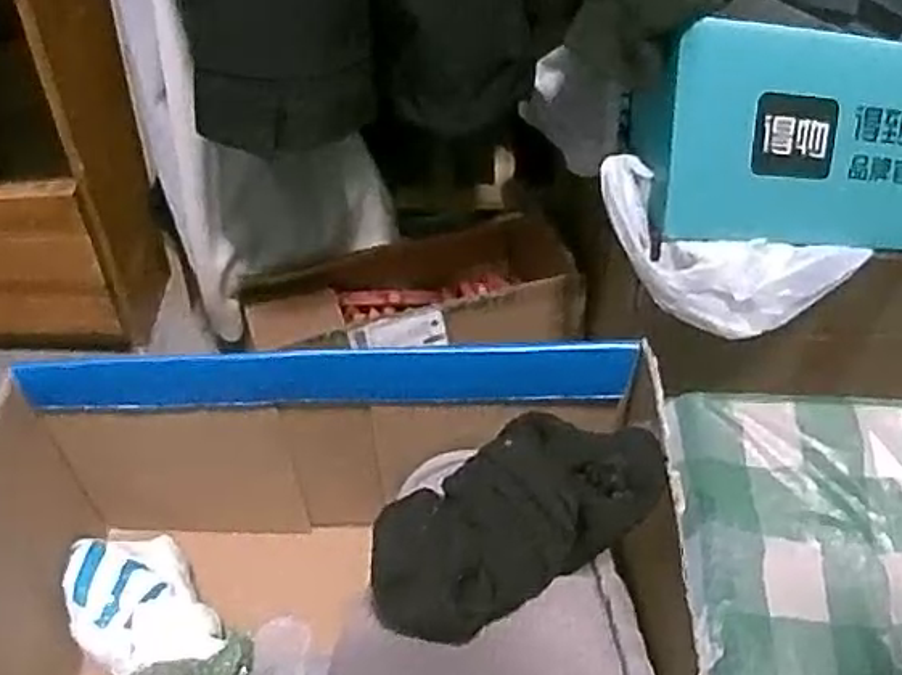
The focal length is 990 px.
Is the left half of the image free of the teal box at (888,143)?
yes
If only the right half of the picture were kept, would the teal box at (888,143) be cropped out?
no
